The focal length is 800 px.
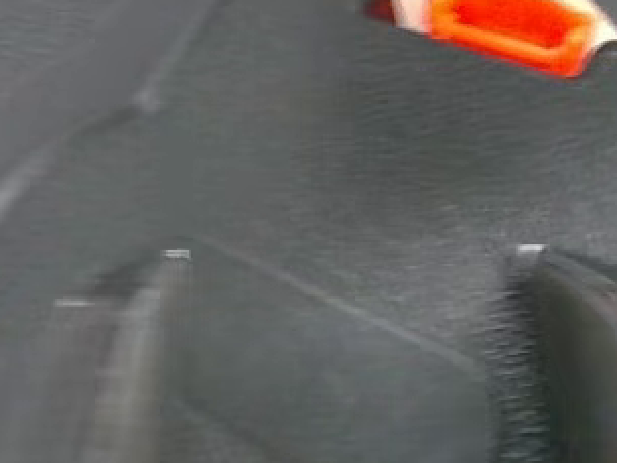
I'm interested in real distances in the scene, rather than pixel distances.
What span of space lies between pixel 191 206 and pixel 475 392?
0.051 m

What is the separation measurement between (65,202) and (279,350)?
0.150ft

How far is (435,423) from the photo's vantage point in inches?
3.94

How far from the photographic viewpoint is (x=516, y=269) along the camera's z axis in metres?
0.109

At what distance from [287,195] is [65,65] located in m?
0.055

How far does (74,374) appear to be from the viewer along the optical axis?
73 mm

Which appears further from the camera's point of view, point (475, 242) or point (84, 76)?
point (84, 76)

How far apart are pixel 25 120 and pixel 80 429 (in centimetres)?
9.1

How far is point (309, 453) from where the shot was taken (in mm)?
101

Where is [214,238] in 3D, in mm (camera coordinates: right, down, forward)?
(-14, 1, 119)

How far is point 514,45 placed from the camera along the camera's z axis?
142 millimetres

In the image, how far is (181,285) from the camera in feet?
0.367

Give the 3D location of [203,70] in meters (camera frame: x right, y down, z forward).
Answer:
(-0.018, -0.028, 0.139)

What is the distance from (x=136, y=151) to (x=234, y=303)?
0.035 meters

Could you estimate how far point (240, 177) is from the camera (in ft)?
0.410

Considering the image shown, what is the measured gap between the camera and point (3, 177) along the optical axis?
13.5 cm

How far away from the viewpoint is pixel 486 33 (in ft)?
0.482

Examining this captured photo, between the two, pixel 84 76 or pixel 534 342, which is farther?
pixel 84 76

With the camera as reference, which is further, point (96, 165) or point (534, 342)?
point (96, 165)

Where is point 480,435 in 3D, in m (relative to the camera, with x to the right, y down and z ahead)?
(0.021, 0.025, 0.099)
